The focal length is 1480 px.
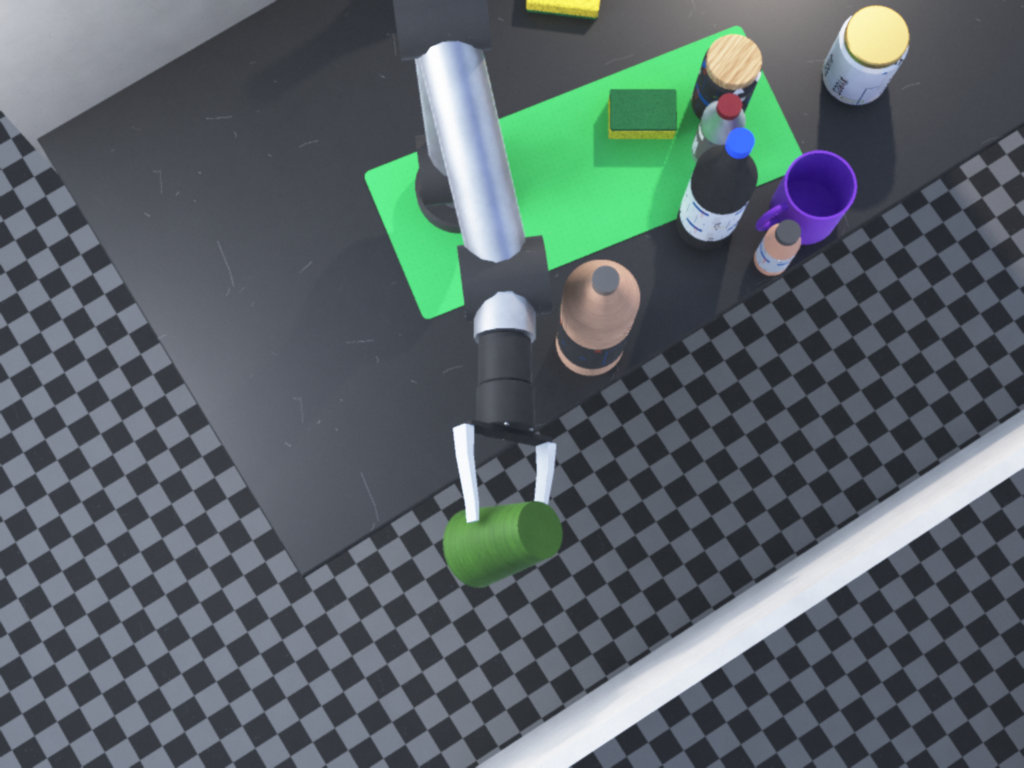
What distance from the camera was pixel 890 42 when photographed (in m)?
1.850

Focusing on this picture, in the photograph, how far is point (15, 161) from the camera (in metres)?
2.804

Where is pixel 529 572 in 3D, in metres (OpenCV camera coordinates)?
(0.031, 0.339, 2.657)

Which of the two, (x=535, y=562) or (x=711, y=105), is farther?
(x=711, y=105)

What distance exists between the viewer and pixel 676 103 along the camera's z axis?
1930 mm

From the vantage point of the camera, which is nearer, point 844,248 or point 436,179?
point 436,179

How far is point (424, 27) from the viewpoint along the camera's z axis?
4.971 ft

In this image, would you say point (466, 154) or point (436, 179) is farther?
point (436, 179)

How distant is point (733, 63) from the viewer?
6.002 ft

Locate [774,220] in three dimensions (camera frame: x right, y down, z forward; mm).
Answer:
(339, -211, 1908)

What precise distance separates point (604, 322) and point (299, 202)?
0.508 metres

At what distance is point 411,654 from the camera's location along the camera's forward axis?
2629 millimetres

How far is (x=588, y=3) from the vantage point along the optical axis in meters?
1.965

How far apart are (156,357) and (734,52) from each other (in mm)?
1346

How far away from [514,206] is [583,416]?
3.754 ft

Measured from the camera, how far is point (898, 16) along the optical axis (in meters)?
1.857

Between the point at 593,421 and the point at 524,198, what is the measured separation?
33.10 inches
